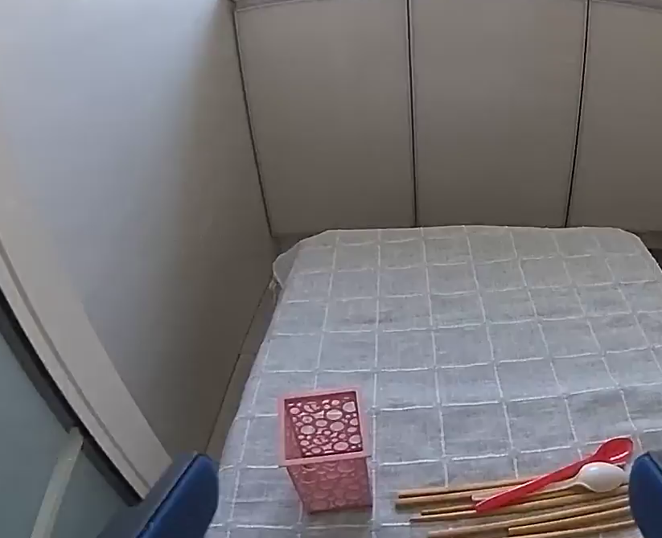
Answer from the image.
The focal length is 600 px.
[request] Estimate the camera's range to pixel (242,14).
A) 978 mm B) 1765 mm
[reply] A
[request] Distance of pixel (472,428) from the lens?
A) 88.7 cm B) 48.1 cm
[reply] B
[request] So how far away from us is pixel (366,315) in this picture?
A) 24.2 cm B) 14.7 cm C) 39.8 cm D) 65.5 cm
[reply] D
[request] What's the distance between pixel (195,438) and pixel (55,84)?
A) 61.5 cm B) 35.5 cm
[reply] A
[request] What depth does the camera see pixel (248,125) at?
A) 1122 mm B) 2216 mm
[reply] A
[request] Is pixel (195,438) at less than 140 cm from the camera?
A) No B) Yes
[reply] B
